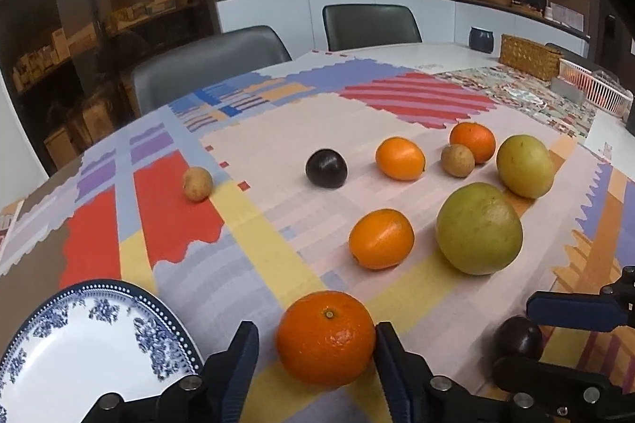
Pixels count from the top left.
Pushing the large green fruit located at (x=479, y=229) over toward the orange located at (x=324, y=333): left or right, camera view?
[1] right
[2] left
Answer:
[2] left
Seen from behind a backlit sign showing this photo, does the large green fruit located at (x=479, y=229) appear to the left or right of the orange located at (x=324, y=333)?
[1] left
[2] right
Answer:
[1] left
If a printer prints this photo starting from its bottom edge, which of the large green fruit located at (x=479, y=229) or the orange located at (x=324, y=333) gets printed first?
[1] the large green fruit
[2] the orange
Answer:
[2] the orange
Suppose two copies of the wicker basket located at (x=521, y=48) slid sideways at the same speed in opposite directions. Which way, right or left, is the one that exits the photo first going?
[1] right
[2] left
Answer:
[1] right
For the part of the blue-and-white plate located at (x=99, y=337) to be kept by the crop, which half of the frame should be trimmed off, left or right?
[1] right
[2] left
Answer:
[1] right
